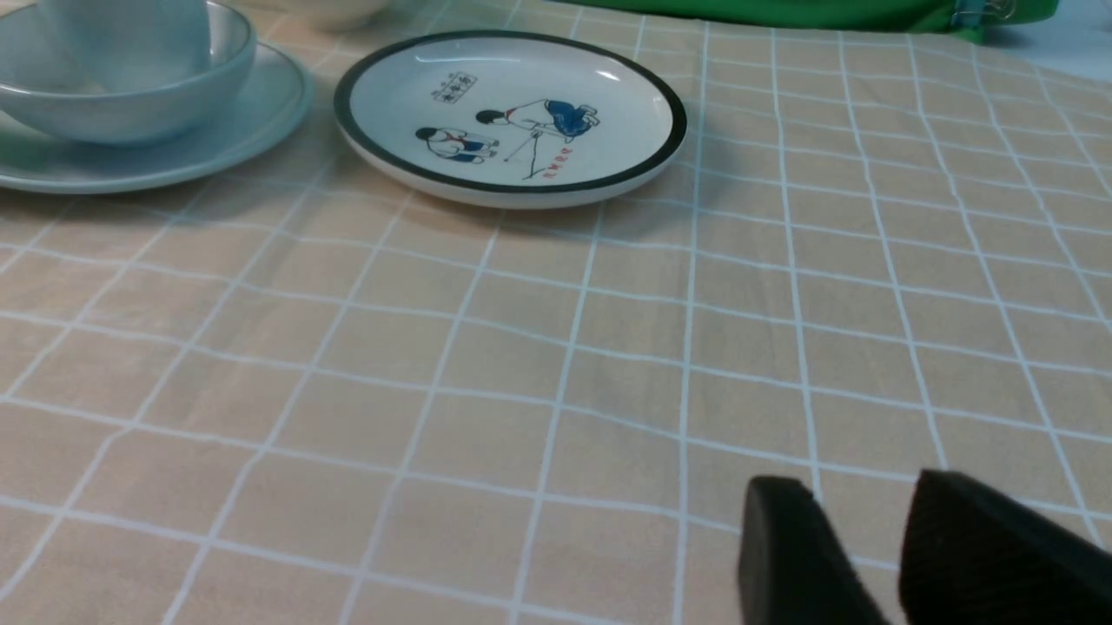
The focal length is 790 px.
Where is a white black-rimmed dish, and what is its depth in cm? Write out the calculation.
Location: (507, 120)
Opposite edges: (338, 120), (686, 120)
Size in the image = 686 - 338 = 348 px
Physical size ≈ 18.9 cm
Distance from the camera = focal length × physical size / size in the image = 790 × 18.9 / 348 = 42.9 cm
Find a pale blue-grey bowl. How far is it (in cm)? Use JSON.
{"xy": [52, 98], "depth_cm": 34.2}
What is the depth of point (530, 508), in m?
0.27
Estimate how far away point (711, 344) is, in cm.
34.1
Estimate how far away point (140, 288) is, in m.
0.33
